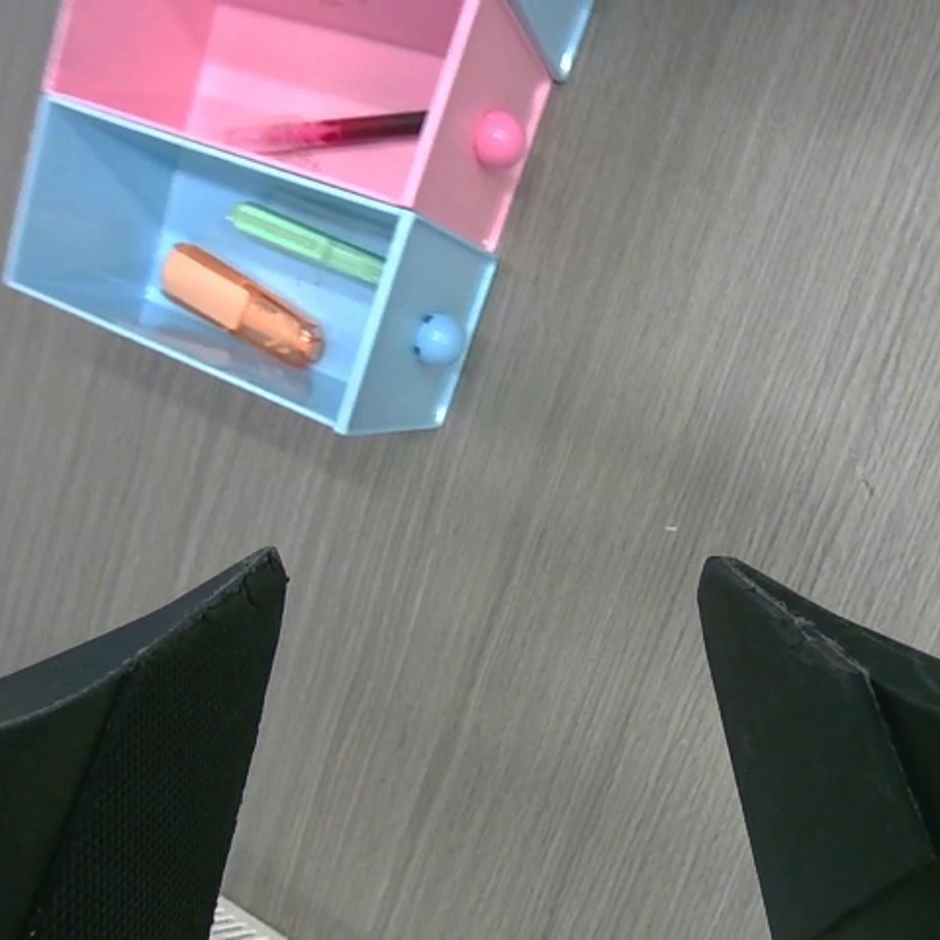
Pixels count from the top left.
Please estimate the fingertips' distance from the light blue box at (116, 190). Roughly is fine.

Approx. 28 cm.

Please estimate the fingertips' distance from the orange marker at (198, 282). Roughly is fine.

Approx. 25 cm.

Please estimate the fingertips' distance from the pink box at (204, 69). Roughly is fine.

Approx. 31 cm.

